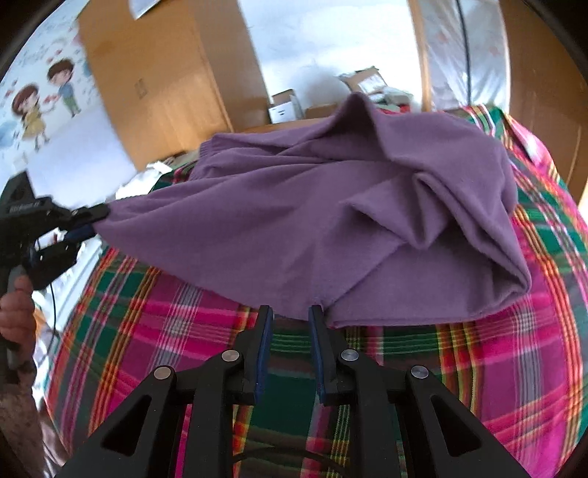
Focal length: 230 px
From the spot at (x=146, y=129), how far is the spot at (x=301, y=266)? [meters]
1.305 m

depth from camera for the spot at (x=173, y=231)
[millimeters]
164 mm

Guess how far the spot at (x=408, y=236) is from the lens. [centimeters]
11.2 cm

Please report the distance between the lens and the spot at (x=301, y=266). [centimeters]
14.3 cm

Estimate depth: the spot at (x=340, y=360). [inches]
2.9 in

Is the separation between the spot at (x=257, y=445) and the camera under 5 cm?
no

